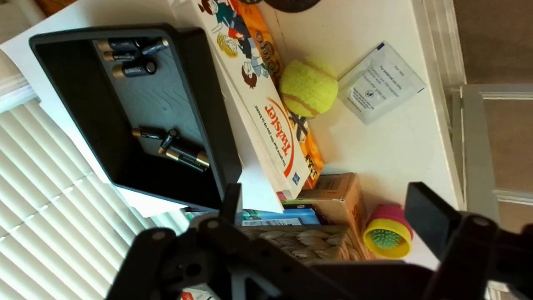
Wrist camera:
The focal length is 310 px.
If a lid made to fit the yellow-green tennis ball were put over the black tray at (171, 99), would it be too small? yes
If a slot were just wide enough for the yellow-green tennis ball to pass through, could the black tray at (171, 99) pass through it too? no
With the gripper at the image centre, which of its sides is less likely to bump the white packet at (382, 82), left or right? left
